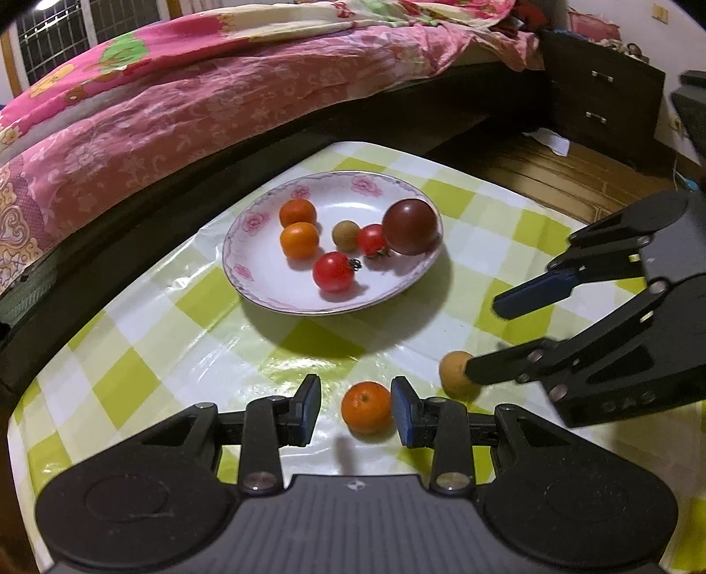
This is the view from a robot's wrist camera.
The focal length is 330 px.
Please give distance of point (583, 297) from point (527, 211).
1. 118 millimeters 2. 312 millimeters 3. 192 millimeters
1. 118 millimeters
Quick check: how far is point (134, 241) from point (273, 459)?
1. 439 millimeters 2. 308 millimeters 3. 216 millimeters
2. 308 millimeters
Could you work out the distance between point (208, 79) and point (201, 247)?
1. 105 millimeters 2. 195 millimeters
2. 195 millimeters
depth from camera for point (134, 241)
1. 273 millimeters 2. 188 millimeters
1. 273 millimeters
Guess how far point (273, 459) is from the lens.
1. 66 millimeters 2. 22 millimeters 3. 32 millimeters 4. 46 millimeters
1. 66 millimeters
Checking: how far is point (527, 211) from my camera right now?
1. 521 millimeters 2. 302 millimeters 3. 1547 millimeters 4. 898 millimeters
2. 302 millimeters
